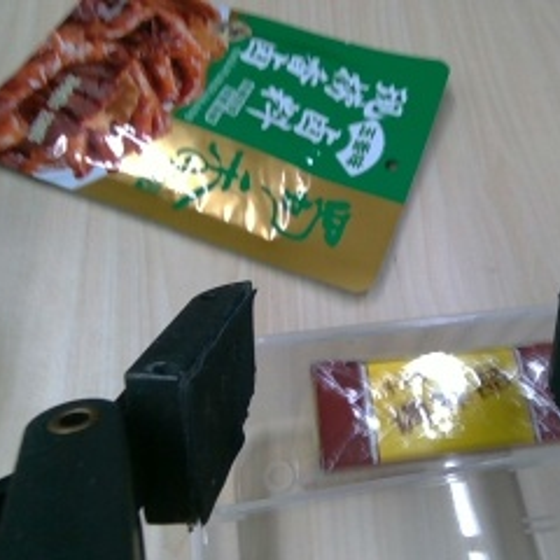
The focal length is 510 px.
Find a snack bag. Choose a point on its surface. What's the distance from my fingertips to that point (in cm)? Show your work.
Where the fingertips would meet: at (394, 309), depth ≈ 11.2 cm
Snack bag: at (236, 124), depth ≈ 27.5 cm
Ahead = object depth - fingertip depth = 27.5 - 11.2 = 16.3 cm
Right of the fingertips ≈ -7.3 cm
Down from the fingertips ≈ -9.1 cm
Distance = sqrt(ahead^2 + right^2 + down^2) = sqrt(16.3^2 + (-7.3)^2 + (-9.1)^2) = 20.0 cm
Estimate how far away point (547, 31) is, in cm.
36.9
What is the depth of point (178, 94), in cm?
27.9
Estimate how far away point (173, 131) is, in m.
0.269
